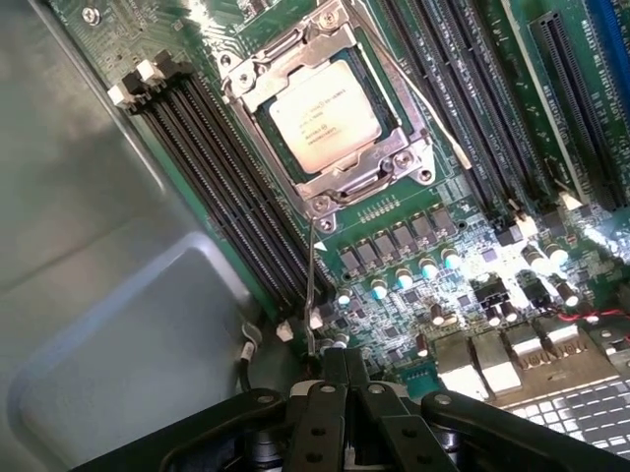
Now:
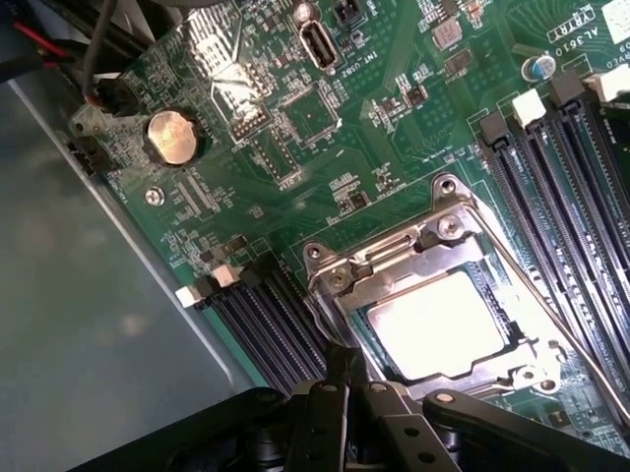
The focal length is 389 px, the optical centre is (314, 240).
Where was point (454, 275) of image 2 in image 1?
[335, 64]
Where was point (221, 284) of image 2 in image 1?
[144, 77]
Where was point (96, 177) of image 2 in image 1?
[41, 1]
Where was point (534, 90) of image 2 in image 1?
out of view
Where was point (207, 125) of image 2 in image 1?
out of view
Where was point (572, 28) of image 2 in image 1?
out of view
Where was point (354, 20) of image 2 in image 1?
out of view
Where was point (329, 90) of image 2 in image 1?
out of view
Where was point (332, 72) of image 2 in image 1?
out of view
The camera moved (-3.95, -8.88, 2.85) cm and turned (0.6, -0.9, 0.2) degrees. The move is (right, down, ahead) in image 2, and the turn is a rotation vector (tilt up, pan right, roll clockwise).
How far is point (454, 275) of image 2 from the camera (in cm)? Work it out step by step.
Match in image 1: (335, 64)
Lens distortion: small
With the camera's turn undone = (335, 64) rotated by (-0.6, 0.9, -0.2) degrees = (340, 69)
Disparity in y = 69 - 275 = -206 px
Pixels from centre = 69 - 240 = -171 px
Depth = (focal length * move down - pixels from centre * move ahead) / disparity = (389 * (-8.88) - (-171) * 2.85) / (-206) = (-3454.32 - (-487.35)) / (-206) = -2966.97 / (-206) = 14.4 cm
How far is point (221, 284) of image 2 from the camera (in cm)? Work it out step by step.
Match in image 1: (144, 77)
Lens distortion: small
With the camera's turn undone = (144, 77) rotated by (-0.6, 0.9, -0.2) degrees = (151, 83)
Disparity in y = 83 - 284 = -201 px
Pixels from centre = 83 - 240 = -157 px
Depth = (focal length * move down - pixels from centre * move ahead) / disparity = (389 * (-8.88) - (-157) * 2.85) / (-201) = (-3454.32 - (-447.45)) / (-201) = -3006.87 / (-201) = 15.0 cm
